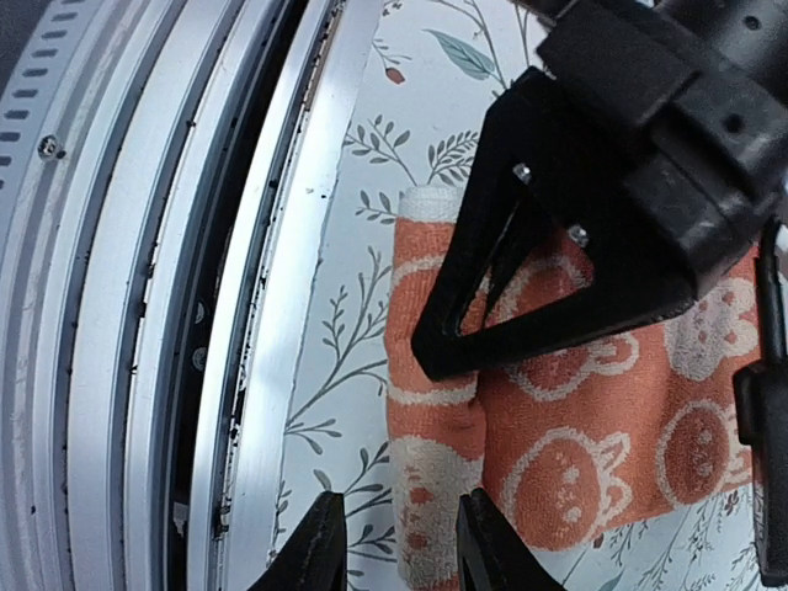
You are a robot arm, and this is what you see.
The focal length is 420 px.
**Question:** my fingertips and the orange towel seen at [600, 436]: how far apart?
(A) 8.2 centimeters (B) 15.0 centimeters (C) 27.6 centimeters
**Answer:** (A) 8.2 centimeters

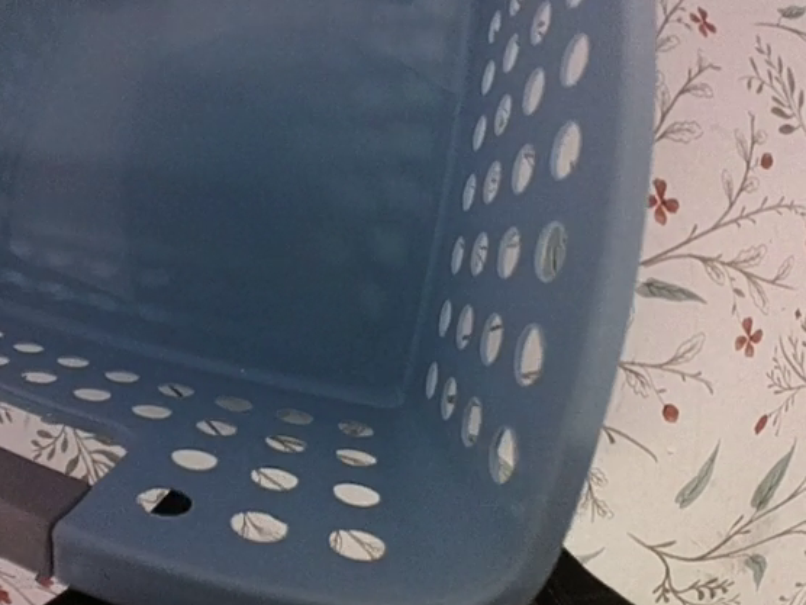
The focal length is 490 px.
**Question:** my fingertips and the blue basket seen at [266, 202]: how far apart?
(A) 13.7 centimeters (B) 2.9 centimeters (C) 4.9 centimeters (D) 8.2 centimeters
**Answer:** (D) 8.2 centimeters

